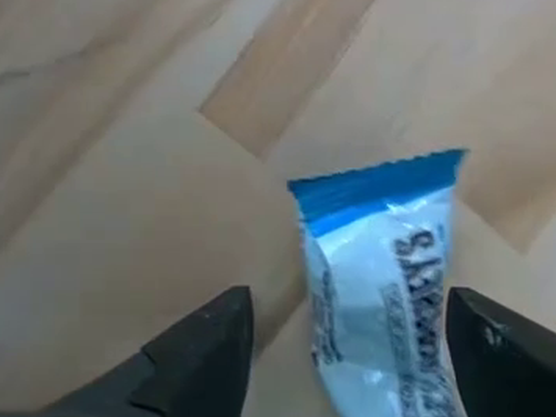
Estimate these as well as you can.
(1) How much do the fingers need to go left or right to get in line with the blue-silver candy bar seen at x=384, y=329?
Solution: right: 5mm
